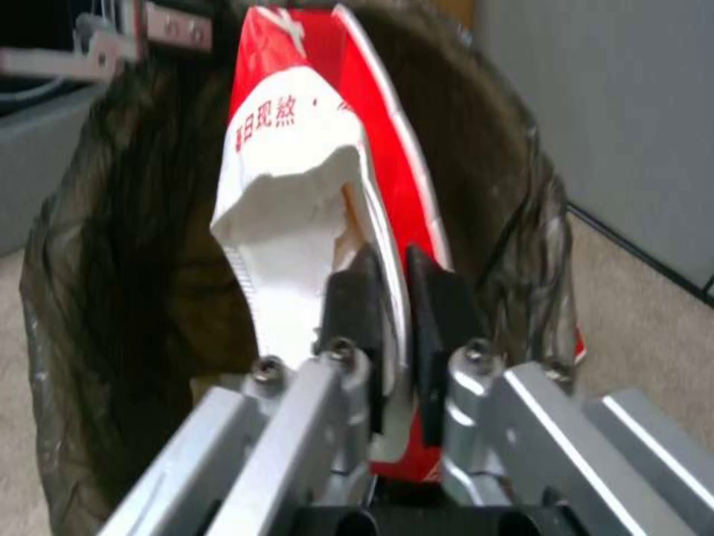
### What's the range from the camera to the point at x=520, y=57?
Options: 0.45 meters | 0.75 meters | 1.25 meters | 0.27 meters
0.75 meters

### Estimate the distance from the camera to the point at x=622, y=98.
Options: 0.63 meters | 0.38 meters
0.63 meters

### depth from camera for the point at x=152, y=47
Options: 0.09 meters | 0.02 meters | 0.05 meters | 0.18 meters
0.18 meters

### How far does the camera sit from the point at x=499, y=45?
Options: 3.32 meters | 0.77 meters | 6.86 meters | 1.60 meters
0.77 meters

### What depth would a depth sensor at the camera report for the point at x=249, y=116?
Options: 0.26 meters | 0.08 meters | 0.14 meters
0.14 meters

### the point at x=308, y=146 further than 0.2 meters from cam
Options: No | Yes
No

### Tell me how far it is between the point at x=465, y=340 and the point at x=520, y=57.
Options: 0.80 meters | 1.34 meters
0.80 meters

### Where along the depth axis is the point at x=465, y=340, counting from the camera?
Options: 0.20 meters | 0.42 meters | 0.09 meters | 0.89 meters
0.09 meters

